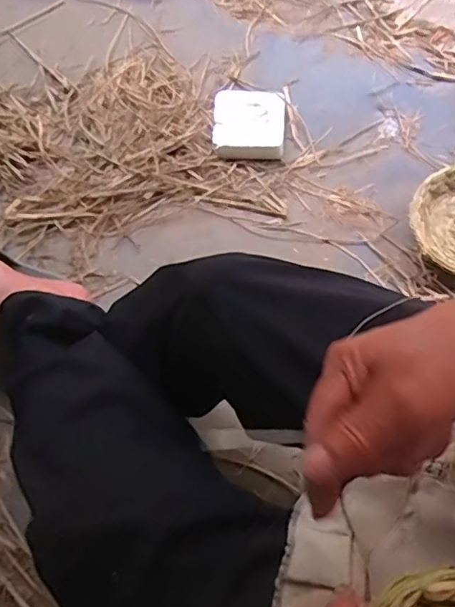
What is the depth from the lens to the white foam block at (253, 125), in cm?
102.7
